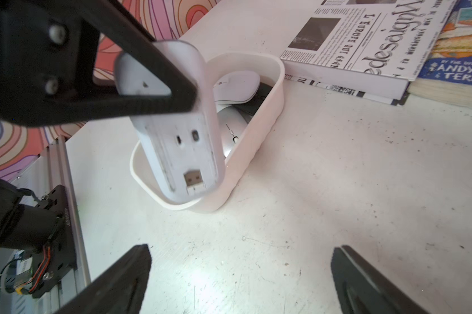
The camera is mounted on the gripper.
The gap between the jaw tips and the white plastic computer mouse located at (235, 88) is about 0.260 m.
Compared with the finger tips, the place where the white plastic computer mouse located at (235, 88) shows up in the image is higher.
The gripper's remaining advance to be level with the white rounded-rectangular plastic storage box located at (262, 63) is 0.283 m.
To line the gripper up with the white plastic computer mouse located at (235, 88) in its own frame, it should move 0.017 m left and 0.032 m up.
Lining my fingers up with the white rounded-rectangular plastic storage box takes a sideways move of 0.027 m right.
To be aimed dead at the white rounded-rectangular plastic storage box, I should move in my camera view up.
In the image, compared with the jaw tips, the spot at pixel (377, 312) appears lower.
